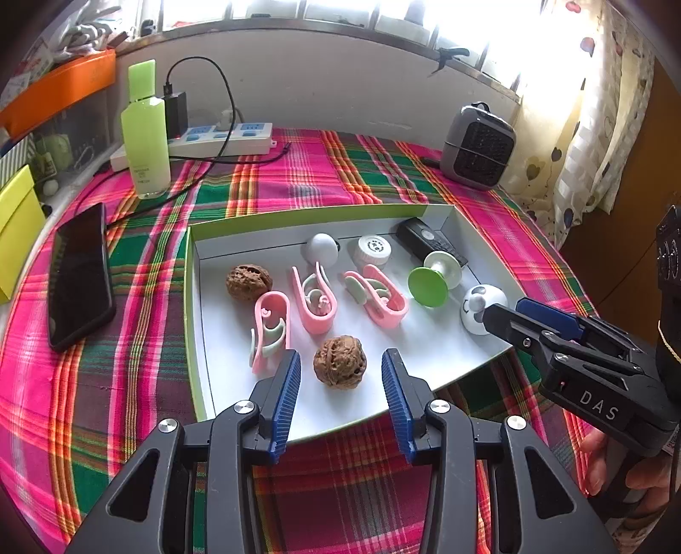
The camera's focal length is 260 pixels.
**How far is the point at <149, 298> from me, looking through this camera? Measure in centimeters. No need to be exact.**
16

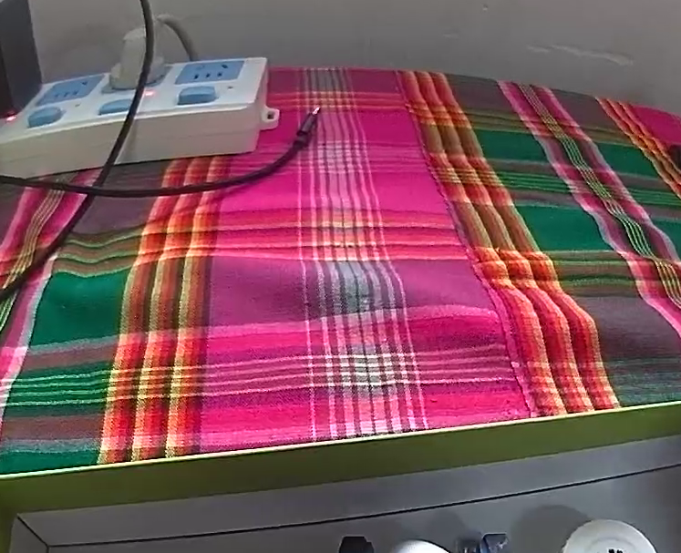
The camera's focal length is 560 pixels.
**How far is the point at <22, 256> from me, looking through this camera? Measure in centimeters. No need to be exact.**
21

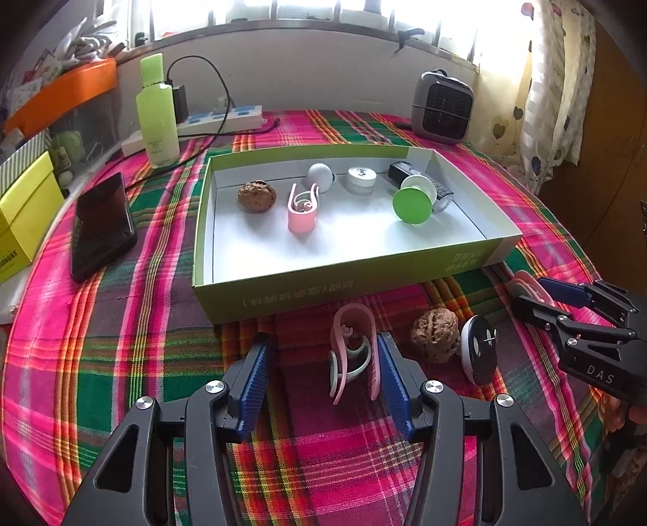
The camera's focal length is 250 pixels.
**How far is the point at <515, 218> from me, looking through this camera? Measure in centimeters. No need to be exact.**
24

